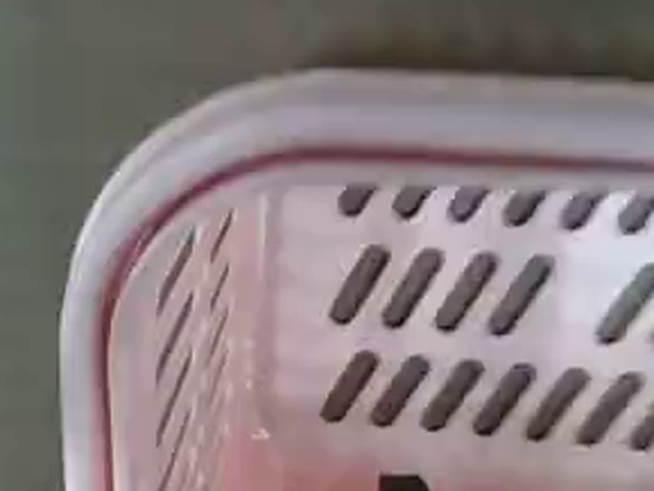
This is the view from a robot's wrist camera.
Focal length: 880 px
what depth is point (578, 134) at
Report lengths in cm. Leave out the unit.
14.2

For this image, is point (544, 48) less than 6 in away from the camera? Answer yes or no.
No.

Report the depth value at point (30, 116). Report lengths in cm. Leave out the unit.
29.1

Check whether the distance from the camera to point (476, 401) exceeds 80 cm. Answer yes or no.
No.

